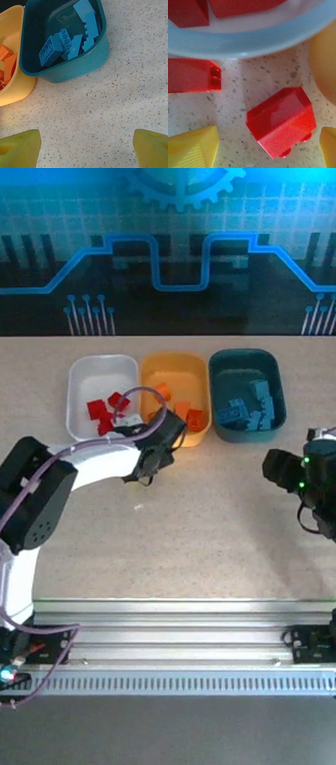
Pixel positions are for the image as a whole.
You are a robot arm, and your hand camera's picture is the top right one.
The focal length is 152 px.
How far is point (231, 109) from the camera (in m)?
0.098
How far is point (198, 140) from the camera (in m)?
0.071
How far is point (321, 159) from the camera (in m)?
0.103
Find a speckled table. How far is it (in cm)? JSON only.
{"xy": [259, 75], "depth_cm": 10.2}
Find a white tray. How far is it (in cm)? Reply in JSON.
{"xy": [240, 44], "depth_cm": 3.7}
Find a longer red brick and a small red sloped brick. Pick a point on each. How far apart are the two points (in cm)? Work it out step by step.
Longer red brick: at (179, 75), depth ≈ 6.6 cm
Small red sloped brick: at (280, 120), depth ≈ 7.1 cm
Gap in the image plane ≈ 4.9 cm
Depth gap = 7.1 - 6.6 = 0.5 cm
Distance = √(gap in the image plane² + depth gap²) = √(4.9² + 0.5²) = 4.9 cm
